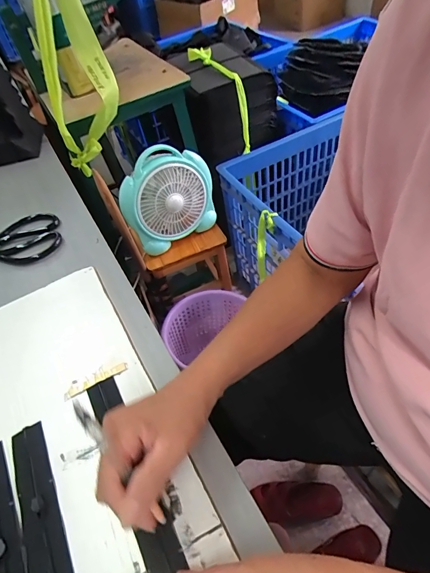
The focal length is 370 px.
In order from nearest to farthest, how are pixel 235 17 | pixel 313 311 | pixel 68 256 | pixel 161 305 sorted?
pixel 313 311
pixel 68 256
pixel 161 305
pixel 235 17

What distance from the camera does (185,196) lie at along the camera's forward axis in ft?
2.984

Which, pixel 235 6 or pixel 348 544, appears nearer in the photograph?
pixel 348 544

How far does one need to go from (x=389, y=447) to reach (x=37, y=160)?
2.607ft

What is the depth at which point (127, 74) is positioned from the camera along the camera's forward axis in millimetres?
962

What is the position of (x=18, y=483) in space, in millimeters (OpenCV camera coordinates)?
(-181, 182, 339)

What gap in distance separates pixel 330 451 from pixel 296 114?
1.128m

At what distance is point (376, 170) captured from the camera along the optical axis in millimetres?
263

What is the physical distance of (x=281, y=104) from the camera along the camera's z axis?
48.85 inches

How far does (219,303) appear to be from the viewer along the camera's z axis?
1101 millimetres

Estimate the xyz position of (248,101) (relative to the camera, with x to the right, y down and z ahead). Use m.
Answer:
(0.104, -0.573, 1.134)

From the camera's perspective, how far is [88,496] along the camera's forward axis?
12.99 inches

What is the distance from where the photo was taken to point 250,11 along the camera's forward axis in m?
2.290

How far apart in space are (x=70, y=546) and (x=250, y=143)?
1178 millimetres

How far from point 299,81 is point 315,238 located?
1227mm

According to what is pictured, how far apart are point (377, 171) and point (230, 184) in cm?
84.8

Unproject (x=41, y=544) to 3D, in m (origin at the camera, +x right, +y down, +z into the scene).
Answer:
(-0.145, 0.216, 0.307)

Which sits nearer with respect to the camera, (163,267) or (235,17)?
(163,267)

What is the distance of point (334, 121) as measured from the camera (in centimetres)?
117.7

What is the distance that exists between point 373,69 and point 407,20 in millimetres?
32

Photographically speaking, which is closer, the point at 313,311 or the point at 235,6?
the point at 313,311

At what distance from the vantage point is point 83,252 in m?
0.553

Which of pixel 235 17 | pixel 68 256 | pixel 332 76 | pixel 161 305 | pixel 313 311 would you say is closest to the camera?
pixel 313 311
